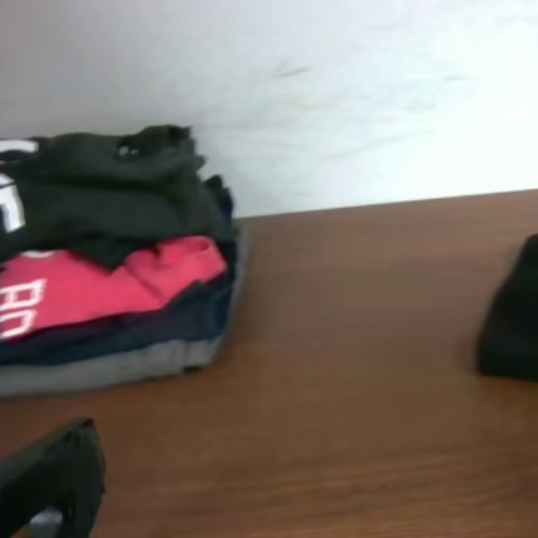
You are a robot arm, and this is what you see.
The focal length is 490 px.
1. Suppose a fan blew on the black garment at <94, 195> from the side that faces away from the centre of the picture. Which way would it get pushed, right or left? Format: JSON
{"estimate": "right"}
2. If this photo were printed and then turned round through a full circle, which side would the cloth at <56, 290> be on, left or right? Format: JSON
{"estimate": "left"}
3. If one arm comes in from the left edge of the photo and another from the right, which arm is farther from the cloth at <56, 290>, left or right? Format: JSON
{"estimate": "right"}
